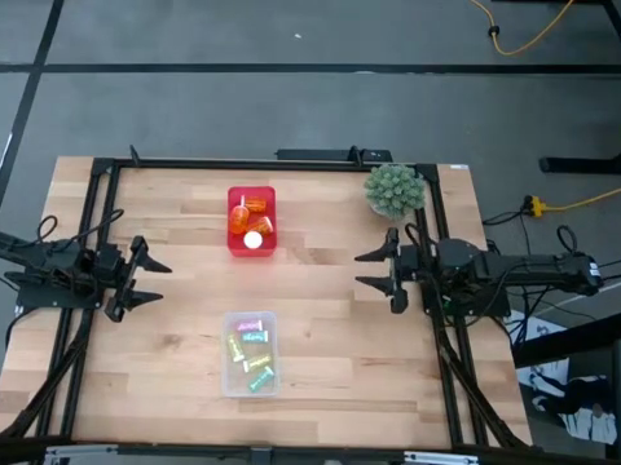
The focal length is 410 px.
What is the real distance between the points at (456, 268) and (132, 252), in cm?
66.1
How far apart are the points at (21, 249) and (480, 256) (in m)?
0.966
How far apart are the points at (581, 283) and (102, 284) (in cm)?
99.7
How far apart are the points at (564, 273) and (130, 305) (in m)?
0.893
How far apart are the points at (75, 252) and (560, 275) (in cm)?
98.4
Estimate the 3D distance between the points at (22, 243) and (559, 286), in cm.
117.0
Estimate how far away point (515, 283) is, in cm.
91.0
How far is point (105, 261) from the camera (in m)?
0.790
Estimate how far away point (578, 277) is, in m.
0.847
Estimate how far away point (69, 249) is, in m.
0.785
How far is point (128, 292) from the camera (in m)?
0.817
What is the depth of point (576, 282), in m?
0.861
